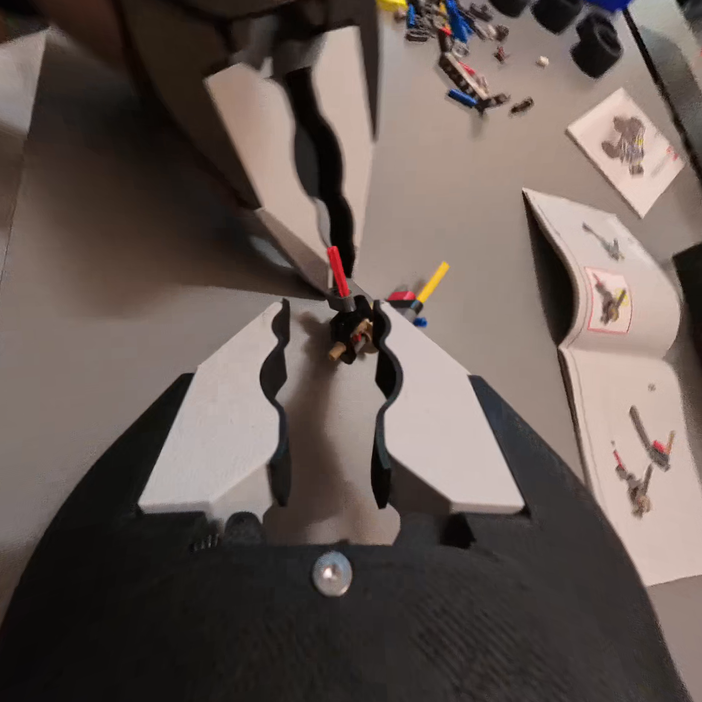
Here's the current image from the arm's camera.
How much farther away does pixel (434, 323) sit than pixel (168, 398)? About 4.8 inches
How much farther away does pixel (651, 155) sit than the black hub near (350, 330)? About 7.7 inches
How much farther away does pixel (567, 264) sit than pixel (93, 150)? About 3.1 inches
